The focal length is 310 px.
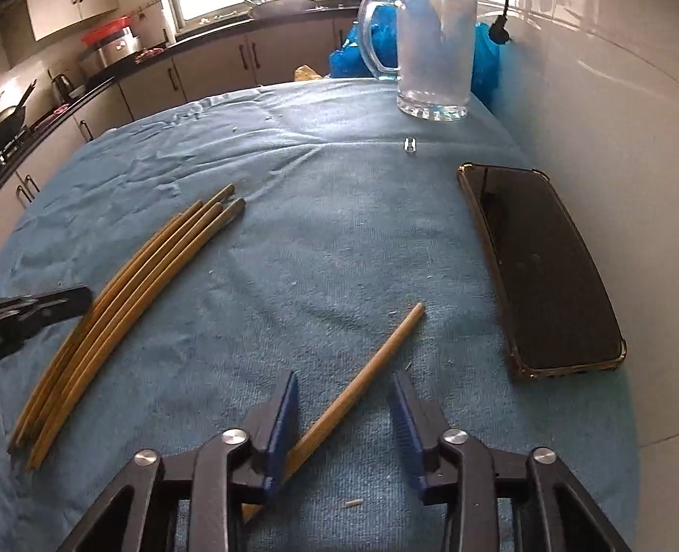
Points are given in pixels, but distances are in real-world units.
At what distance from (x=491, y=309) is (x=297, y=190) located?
0.483 ft

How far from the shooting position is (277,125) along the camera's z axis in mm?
281

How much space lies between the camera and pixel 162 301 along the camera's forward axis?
0.521ft

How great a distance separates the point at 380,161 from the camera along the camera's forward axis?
223 millimetres

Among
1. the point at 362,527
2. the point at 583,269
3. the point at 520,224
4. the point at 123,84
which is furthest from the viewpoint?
the point at 123,84

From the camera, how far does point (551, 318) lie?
0.126 m

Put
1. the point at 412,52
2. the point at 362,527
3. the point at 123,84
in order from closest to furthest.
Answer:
1. the point at 362,527
2. the point at 412,52
3. the point at 123,84

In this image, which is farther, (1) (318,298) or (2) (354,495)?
(1) (318,298)

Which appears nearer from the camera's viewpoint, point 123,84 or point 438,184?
point 438,184

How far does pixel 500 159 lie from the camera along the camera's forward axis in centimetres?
22.4

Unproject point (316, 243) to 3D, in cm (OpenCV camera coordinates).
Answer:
(-1.3, -1.9, 17.6)

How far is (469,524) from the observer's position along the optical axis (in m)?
0.044

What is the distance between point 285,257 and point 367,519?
13.8 cm

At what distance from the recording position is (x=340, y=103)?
304mm

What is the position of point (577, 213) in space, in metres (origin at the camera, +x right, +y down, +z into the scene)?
(0.290, -0.084, 0.283)

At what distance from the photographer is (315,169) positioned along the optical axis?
8.72 inches

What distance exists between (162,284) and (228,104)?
11.95 inches

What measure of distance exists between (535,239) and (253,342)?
0.171 meters

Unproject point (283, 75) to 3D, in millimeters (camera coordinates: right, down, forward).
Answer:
(-245, -884, 1111)

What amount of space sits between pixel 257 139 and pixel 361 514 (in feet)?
0.968

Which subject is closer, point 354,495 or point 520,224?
point 354,495

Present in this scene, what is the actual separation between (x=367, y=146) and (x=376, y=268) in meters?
0.129

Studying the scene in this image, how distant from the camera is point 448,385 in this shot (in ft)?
0.398
